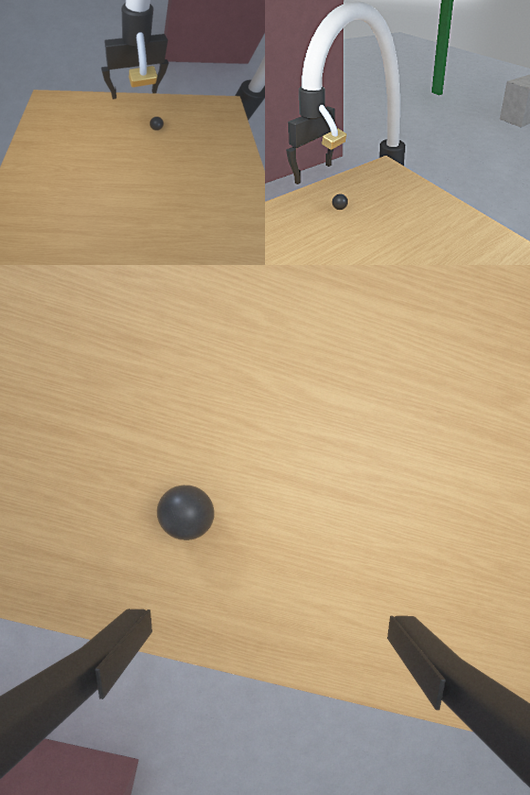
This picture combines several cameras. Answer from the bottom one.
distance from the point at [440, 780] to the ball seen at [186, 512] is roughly 185 cm
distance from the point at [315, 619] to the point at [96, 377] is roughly 27 cm
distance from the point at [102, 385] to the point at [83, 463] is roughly 6 cm
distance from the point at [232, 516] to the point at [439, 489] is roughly 18 cm
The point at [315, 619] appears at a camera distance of 25 cm.
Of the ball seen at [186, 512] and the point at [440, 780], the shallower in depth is the ball seen at [186, 512].
